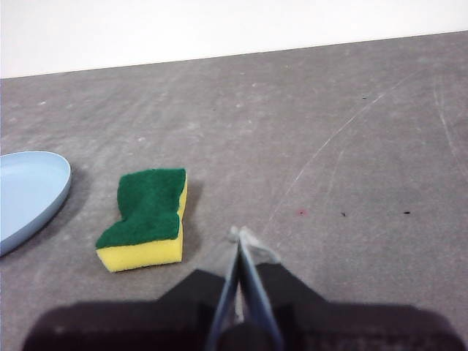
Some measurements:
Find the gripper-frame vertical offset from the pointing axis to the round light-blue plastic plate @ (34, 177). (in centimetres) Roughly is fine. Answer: Go 8 centimetres down.
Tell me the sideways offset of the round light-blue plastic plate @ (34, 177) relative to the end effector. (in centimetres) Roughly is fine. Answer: Roughly 25 centimetres left.
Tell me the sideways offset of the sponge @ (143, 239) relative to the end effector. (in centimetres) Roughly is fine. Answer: Roughly 7 centimetres left.
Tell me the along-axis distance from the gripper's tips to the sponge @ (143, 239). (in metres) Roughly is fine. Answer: Roughly 0.10 metres.
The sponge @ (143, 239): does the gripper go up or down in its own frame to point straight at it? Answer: It's down.
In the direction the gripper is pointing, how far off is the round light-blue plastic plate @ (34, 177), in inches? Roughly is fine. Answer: 10 inches more.
